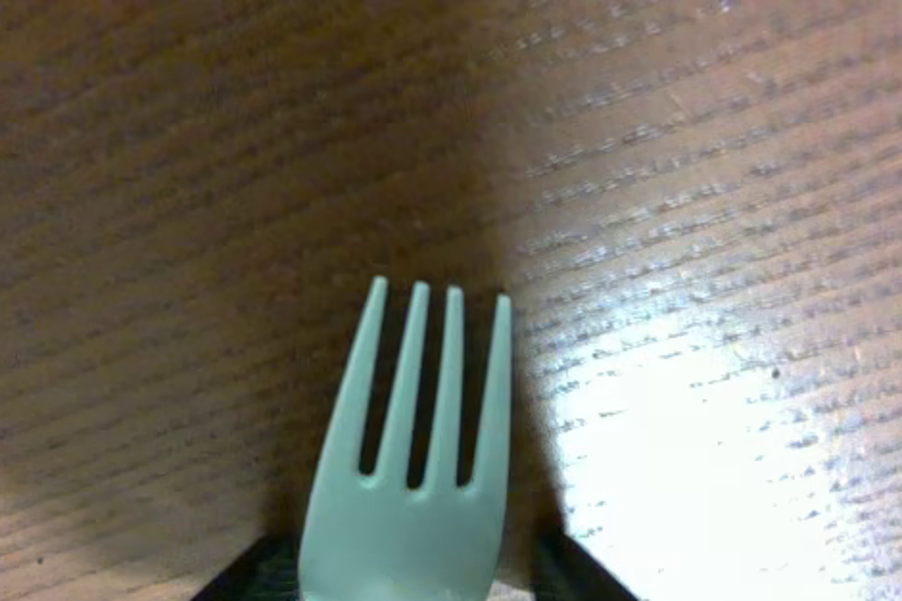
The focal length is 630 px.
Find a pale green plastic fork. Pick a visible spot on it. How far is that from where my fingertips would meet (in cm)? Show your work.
Where the fingertips would meet: pixel (401, 568), depth ≈ 9.5 cm
Pale green plastic fork: pixel (400, 546), depth ≈ 8.0 cm
Forward = object depth − fingertip depth = 8.0 − 9.5 = -1.5 cm
Right of the fingertips ≈ 0.0 cm
Down from the fingertips ≈ -0.8 cm
Total distance = √(forward² + right² + down²) = √((-1.5)² + 0.0² + (-0.8)²) = 1.7 cm
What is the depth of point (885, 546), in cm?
9.4
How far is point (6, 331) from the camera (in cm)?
8.2
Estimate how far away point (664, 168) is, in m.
0.073
